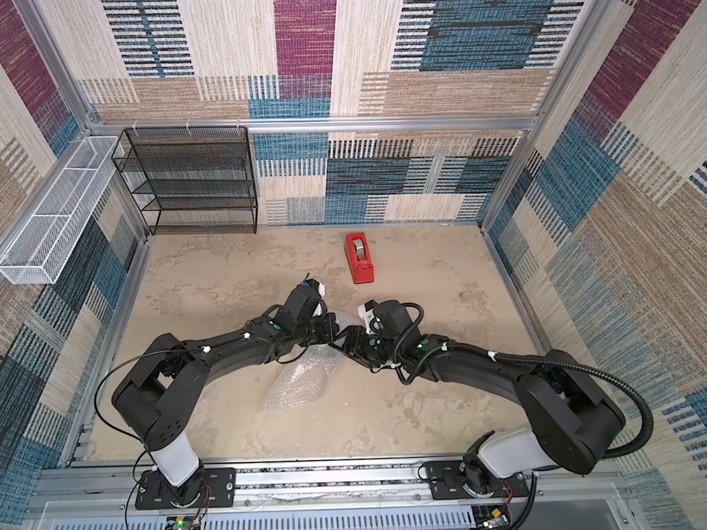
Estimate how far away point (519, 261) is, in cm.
108.6
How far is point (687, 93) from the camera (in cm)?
60.2
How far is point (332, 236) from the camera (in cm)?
120.6
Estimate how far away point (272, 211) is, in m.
1.22
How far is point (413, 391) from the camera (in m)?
0.88
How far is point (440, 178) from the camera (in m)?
1.13
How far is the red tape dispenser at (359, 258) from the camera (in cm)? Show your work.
Endpoints: (352, 232), (366, 284)
Actual size ~ 16.2 cm
Size in the image = sqrt((366 - 352)**2 + (284 - 232)**2) = 54 px
Focal length ~ 360 px
Distance = focal length * actual size / size in the image = 360 * 16.2 / 54 = 108.0 cm
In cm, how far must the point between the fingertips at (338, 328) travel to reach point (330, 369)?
10.1
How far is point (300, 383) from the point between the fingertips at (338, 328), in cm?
16.5
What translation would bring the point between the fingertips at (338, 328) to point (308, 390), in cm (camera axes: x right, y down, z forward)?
-7.3, 14.8, -1.3
